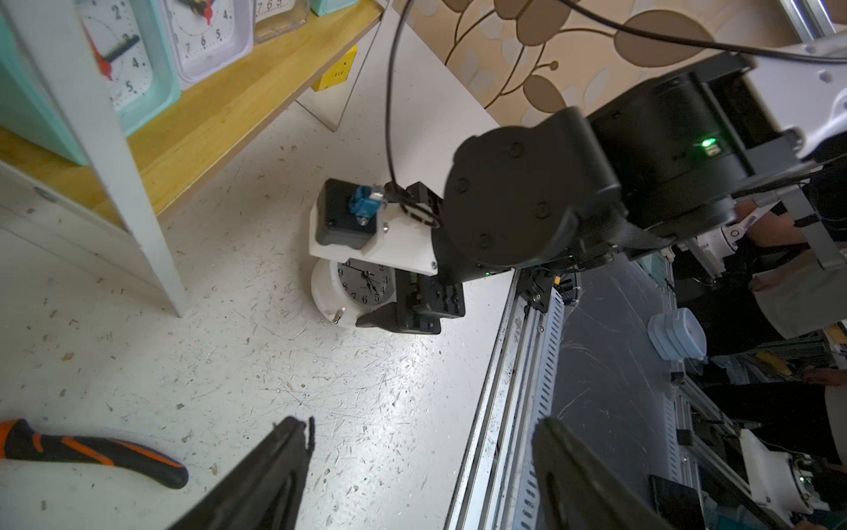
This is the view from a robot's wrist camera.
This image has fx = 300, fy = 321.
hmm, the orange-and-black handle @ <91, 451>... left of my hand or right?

I'm going with left.

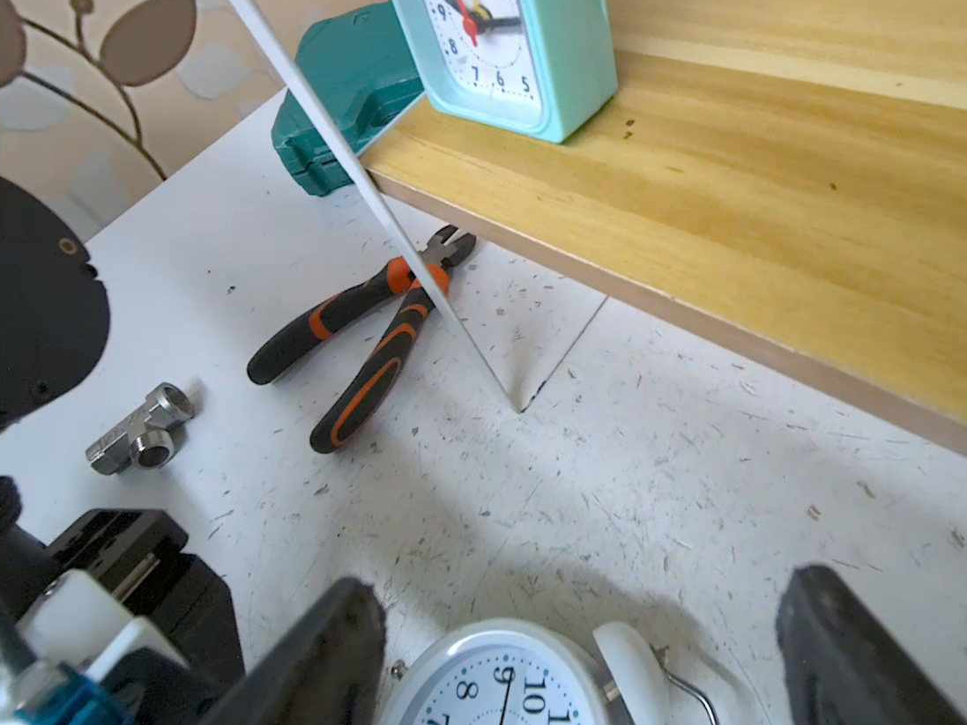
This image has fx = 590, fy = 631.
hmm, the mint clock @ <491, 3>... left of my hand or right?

I'm going with left.

